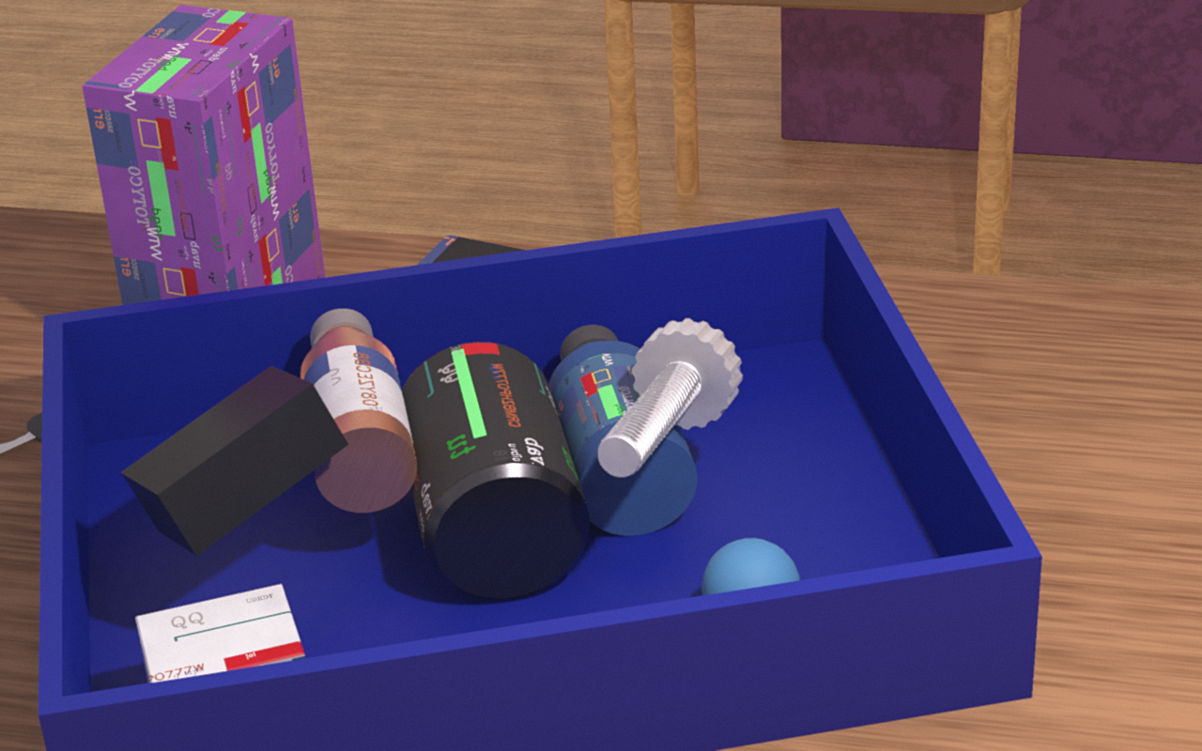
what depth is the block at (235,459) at 39.2 in
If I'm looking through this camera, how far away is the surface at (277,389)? 40.2 in
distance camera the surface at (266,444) 39.5 in
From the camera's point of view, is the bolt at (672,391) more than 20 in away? yes
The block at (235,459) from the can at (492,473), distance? 4.3 in
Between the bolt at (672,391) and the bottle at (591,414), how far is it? 2.4 in
